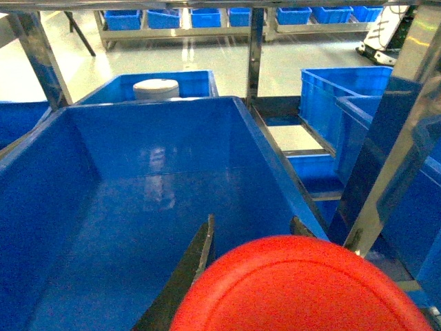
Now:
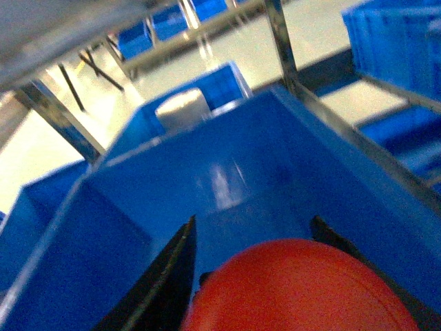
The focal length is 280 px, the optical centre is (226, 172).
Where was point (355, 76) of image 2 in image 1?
[297, 119]
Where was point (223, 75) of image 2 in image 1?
[200, 78]
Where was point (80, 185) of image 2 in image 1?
[63, 113]
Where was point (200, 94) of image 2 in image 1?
[176, 85]
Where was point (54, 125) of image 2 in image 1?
[33, 60]
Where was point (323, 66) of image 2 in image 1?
[277, 103]
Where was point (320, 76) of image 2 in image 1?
[272, 109]
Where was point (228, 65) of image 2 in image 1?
[206, 72]
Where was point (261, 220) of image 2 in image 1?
[193, 188]
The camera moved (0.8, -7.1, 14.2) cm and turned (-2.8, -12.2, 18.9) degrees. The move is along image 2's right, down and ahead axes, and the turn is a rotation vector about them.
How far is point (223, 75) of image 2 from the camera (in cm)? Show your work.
Match in image 1: (200, 78)
Lens distortion: small
Without the rotation = (200, 78) rotated by (2.8, 12.2, -18.9) degrees = (227, 68)
Disparity in y = 68 - 75 = -7 px, too small to triangulate
Depth: about 81.9 cm
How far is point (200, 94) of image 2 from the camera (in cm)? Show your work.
Match in image 1: (176, 85)
Lens distortion: small
Without the rotation = (176, 85) rotated by (2.8, 12.2, -18.9) degrees = (207, 84)
Disparity in y = 84 - 94 = -10 px
Pixels from centre = 84 - 172 = -88 px
Depth = (focal length * move down - pixels from centre * move ahead) / disparity = (280 * (-7.1) - (-88) * 14.2) / (-10) = (-1988 - (-1249.6)) / (-10) = -738.4 / (-10) = 73.8 cm
